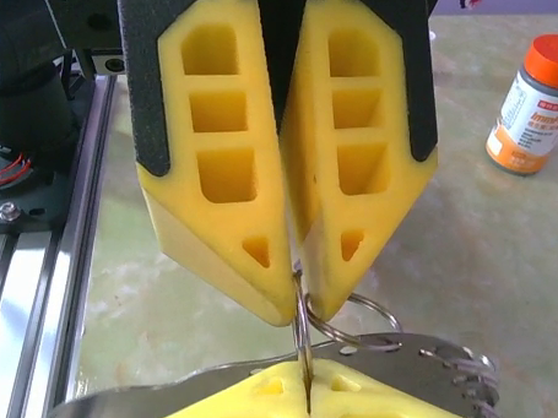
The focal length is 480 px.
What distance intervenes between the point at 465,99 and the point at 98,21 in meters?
0.443

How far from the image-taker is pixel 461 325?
0.309m

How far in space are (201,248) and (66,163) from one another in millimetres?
339

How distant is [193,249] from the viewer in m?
0.091

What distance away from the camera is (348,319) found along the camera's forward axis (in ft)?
1.018

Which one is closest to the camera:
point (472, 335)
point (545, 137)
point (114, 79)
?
point (472, 335)

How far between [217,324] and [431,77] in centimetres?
24.0

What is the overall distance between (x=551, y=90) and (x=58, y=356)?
383 millimetres

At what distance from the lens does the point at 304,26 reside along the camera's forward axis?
0.096 metres

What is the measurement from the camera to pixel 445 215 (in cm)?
37.6

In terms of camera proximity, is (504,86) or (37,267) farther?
(504,86)

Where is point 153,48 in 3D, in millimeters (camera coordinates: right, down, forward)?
(-23, -30, 89)

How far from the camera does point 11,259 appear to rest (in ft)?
1.097

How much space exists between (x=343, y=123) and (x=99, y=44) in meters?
0.071

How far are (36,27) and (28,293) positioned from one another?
0.174 m

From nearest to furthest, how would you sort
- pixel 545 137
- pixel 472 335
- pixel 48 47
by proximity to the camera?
pixel 472 335, pixel 48 47, pixel 545 137

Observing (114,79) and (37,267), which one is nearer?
(37,267)

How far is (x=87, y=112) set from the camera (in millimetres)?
439

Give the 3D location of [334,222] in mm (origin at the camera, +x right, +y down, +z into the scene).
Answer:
(11, 3, 91)

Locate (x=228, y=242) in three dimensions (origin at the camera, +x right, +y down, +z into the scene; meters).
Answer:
(-0.009, 0.006, 0.087)

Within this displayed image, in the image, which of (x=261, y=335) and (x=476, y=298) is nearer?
(x=261, y=335)

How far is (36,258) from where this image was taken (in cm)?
33.5

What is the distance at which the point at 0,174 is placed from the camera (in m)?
0.367
